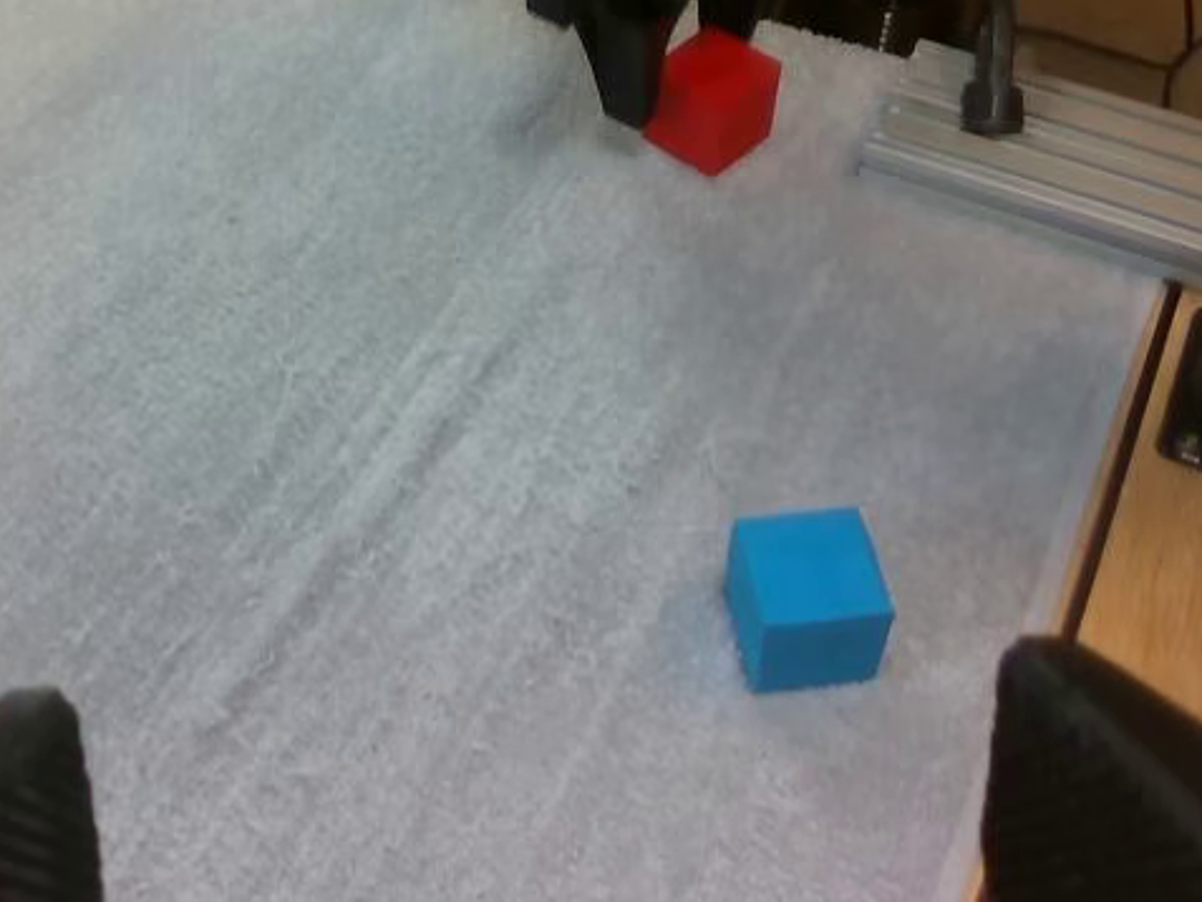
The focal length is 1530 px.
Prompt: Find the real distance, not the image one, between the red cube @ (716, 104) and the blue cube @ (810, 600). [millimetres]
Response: 201 millimetres

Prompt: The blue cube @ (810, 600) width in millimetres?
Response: 47 millimetres

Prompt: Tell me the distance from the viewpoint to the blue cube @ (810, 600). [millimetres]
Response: 423 millimetres

